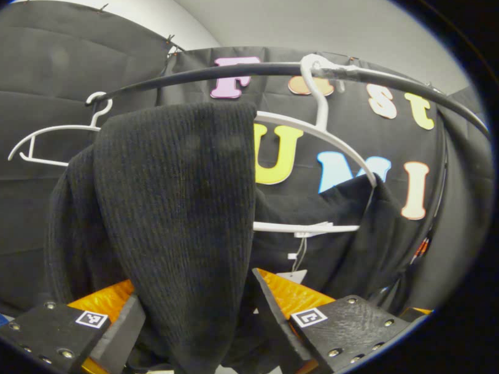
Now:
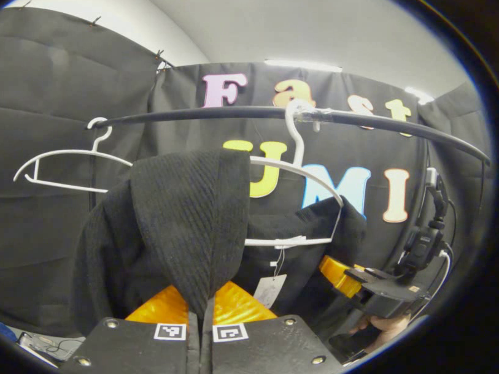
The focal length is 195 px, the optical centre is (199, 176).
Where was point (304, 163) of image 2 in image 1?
[321, 148]
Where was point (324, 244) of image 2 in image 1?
[351, 234]
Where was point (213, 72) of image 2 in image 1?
[226, 55]
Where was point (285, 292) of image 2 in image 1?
hidden
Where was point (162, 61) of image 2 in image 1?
[173, 46]
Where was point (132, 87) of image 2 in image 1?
[141, 70]
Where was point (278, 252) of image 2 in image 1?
[298, 242]
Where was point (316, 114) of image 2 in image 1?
[338, 71]
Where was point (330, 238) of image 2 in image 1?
[359, 225]
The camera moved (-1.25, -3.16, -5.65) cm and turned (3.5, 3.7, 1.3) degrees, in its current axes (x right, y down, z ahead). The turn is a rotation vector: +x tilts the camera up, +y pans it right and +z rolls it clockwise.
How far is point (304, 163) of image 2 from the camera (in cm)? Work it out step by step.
In image 1: (321, 148)
Lens distortion: too large to triangulate
Depth ≈ 79.2 cm
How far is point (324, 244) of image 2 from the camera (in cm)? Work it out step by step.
In image 1: (351, 234)
Lens distortion: too large to triangulate
Depth ≈ 24.6 cm
